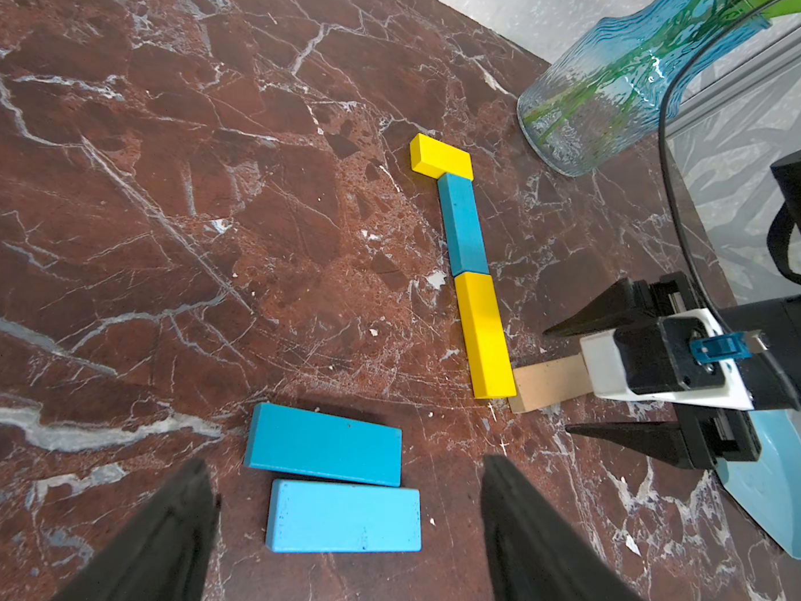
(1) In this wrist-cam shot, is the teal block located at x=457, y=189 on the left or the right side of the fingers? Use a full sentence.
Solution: The side of the gripper that the teal block located at x=457, y=189 is on is the right.
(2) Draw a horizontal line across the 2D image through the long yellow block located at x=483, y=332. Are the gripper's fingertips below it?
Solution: Yes.
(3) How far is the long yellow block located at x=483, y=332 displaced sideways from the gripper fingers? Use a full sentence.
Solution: To line the gripper up with the long yellow block located at x=483, y=332, it needs to move 107 mm to the right.
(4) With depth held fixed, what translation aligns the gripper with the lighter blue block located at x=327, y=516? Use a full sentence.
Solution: To center the lighter blue block located at x=327, y=516 on the tool axis, the gripper moves 9 mm to the left and 115 mm down.
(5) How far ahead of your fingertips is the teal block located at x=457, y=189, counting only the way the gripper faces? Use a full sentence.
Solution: Ignoring sideways offset, the teal block located at x=457, y=189 is ahead of the fingertips along the gripper's pointing direction by 275 mm.
